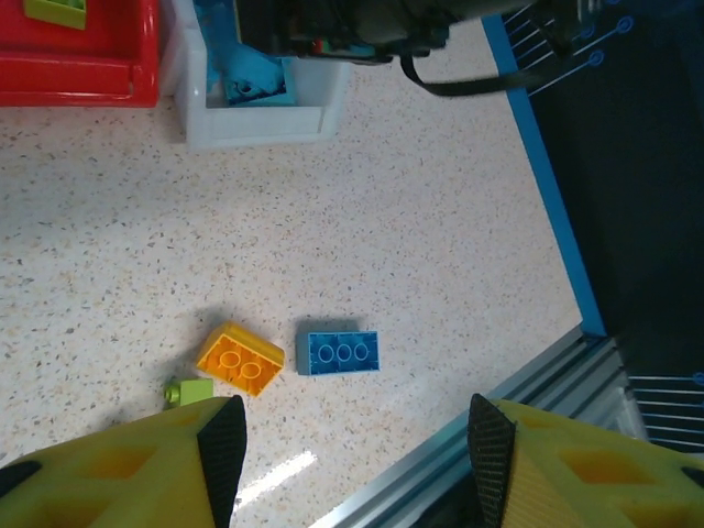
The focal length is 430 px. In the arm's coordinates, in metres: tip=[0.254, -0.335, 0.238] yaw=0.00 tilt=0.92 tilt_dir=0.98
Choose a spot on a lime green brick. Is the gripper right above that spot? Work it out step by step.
Lime green brick: at (189, 391)
Where the gripper would land: (152, 389)
Offset right in the picture: about 0.015 m
Offset up in the picture: about 0.000 m
Picture right, in the arm's axes = (cos(yaw), sin(yaw)) = (cos(0.00), sin(0.00)) = (1.000, 0.000)
Picture up, in the arm's axes = (-sin(yaw), cos(yaw)) = (0.000, 1.000)
Move = offset right * picture right + offset up * picture up = 0.015 * (1.000, 0.000) + 0.000 * (0.000, 1.000) = (0.015, 0.000) m
New position = tip + move = (0.254, -0.335) + (0.015, 0.000) = (0.269, -0.335) m
Length of the move = sqrt(0.015^2 + 0.000^2) = 0.015 m
Lined up (within 0.02 m)? 0.015 < 0.02, so yes
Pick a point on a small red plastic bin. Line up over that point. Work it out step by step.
Small red plastic bin: at (103, 65)
Where the gripper would land: (152, 389)
Offset right in the picture: about -0.056 m
Offset up in the picture: about 0.184 m
Picture right, in the arm's axes = (cos(yaw), sin(yaw)) = (cos(0.00), sin(0.00)) = (1.000, 0.000)
Picture up, in the arm's axes = (-sin(yaw), cos(yaw)) = (0.000, 1.000)
Move = offset right * picture right + offset up * picture up = -0.056 * (1.000, 0.000) + 0.184 * (0.000, 1.000) = (-0.056, 0.184) m
New position = tip + move = (0.254, -0.335) + (-0.056, 0.184) = (0.198, -0.151) m
Length of the move = sqrt((-0.056)^2 + 0.184^2) = 0.192 m
Lined up before the move (within 0.02 m)? 0.192 >= 0.02, so no
